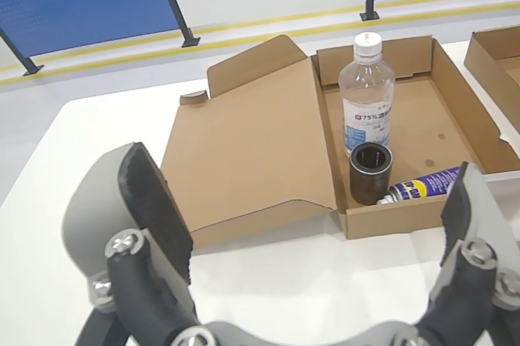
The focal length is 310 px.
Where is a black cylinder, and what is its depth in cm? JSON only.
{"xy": [371, 160], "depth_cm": 38.7}
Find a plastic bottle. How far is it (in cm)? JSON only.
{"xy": [365, 81], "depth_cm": 34.2}
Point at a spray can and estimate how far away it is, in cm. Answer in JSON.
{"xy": [436, 183], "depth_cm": 35.7}
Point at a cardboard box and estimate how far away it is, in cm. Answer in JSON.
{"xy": [255, 158], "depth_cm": 41.9}
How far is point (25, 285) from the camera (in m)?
0.379
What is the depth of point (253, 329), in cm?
32.0
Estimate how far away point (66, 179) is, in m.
0.496
